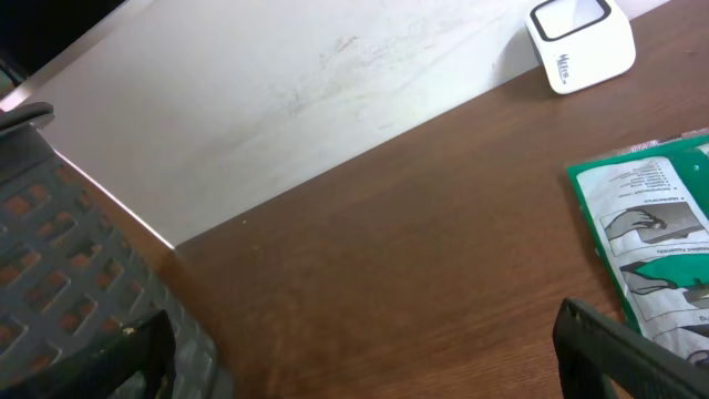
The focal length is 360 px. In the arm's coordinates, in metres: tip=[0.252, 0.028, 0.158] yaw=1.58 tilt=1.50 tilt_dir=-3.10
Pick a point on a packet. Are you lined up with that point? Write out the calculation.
Packet: pixel (654, 222)
Spot straight below the gripper: below the picture
Offset right in the picture ≈ 0.148 m
Offset up in the picture ≈ 0.133 m
Picture right, in the arm's axes = (cos(yaw), sin(yaw)) = (cos(1.58), sin(1.58)) = (-0.009, 1.000)
Picture up, in the arm's axes = (-sin(yaw), cos(yaw)) = (-1.000, -0.009)
Move = offset right * picture right + offset up * picture up = 0.148 * (-0.009, 1.000) + 0.133 * (-1.000, -0.009) = (-0.134, 0.147) m
New position = tip + move = (0.252, 0.028) + (-0.134, 0.147) = (0.118, 0.175) m
Length of the move = sqrt((-0.134)^2 + 0.147^2) = 0.199 m
Lined up (within 0.02 m)? 0.199 >= 0.02, so no
